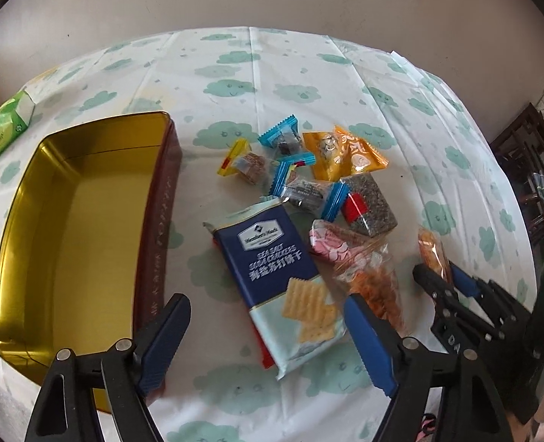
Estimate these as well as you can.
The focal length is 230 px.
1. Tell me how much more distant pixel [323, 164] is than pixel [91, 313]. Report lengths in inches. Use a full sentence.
Along the depth axis, pixel [323, 164] lies beyond pixel [91, 313] by 3.0 in.
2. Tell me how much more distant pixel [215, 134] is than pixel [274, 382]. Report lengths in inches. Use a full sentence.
Along the depth axis, pixel [215, 134] lies beyond pixel [274, 382] by 3.4 in.
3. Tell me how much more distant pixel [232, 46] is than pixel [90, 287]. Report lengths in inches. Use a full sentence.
Along the depth axis, pixel [232, 46] lies beyond pixel [90, 287] by 7.0 in.
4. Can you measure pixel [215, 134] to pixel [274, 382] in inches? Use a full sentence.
A string stretched from pixel [215, 134] to pixel [274, 382] would measure 9.3 in.
